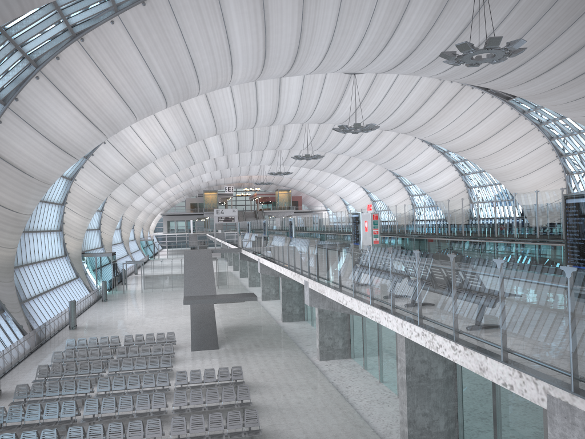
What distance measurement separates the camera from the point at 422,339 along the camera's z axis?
7.01 meters

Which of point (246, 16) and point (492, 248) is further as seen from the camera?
point (246, 16)

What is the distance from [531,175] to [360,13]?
34067mm

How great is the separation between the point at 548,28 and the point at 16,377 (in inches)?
1321

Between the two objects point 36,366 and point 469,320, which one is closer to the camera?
point 469,320

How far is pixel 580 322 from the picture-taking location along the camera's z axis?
4119 mm

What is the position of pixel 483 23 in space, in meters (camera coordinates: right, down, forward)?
(11.07, -11.33, 29.34)

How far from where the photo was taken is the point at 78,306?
38.9 meters

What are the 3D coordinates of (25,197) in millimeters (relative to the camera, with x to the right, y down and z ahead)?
(-14621, -1204, 27734)

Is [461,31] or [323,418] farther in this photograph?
[461,31]

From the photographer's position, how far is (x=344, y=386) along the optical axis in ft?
66.6

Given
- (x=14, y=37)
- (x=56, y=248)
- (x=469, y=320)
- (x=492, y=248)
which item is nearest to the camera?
(x=469, y=320)

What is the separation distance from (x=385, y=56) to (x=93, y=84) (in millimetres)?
17676

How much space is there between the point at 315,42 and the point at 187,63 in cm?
744

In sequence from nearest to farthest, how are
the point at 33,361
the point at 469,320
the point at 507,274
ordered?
the point at 507,274
the point at 469,320
the point at 33,361

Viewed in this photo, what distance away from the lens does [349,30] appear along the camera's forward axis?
2863cm

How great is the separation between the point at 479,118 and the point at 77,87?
37.6 m

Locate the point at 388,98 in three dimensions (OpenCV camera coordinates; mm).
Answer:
(8968, -11257, 47198)

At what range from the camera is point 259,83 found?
1689 inches

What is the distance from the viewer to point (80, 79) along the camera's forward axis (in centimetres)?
2476

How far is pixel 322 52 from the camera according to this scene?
100.0ft

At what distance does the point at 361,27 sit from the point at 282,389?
19979 millimetres

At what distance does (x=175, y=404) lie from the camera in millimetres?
17043
